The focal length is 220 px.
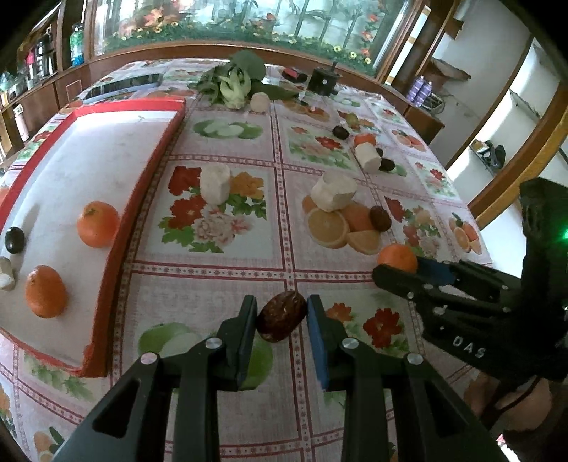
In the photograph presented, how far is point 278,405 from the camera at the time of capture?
109mm

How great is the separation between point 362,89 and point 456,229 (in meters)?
1.231

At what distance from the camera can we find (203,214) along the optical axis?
0.543 ft

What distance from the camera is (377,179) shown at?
0.862 feet

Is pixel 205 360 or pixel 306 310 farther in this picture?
pixel 306 310

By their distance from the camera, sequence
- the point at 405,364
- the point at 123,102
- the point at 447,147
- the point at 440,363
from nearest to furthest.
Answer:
the point at 405,364, the point at 440,363, the point at 123,102, the point at 447,147

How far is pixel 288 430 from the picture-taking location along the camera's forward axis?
0.100 metres

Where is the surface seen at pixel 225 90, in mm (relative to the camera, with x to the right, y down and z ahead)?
(-79, -221, 247)

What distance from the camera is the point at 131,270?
0.415 ft

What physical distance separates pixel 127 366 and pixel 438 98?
181.5 cm

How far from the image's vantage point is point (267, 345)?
0.129m

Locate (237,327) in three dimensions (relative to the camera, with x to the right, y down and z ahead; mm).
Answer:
(-19, 36, 89)

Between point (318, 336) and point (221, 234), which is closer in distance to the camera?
point (318, 336)

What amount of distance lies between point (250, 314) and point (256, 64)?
0.423 meters

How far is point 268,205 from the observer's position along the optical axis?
0.615 ft

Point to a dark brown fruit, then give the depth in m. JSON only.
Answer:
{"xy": [281, 316], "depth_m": 0.109}

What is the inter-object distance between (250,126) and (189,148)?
0.289 feet

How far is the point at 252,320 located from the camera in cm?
10.3

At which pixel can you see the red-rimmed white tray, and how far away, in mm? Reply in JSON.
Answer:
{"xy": [149, 167], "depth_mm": 145}
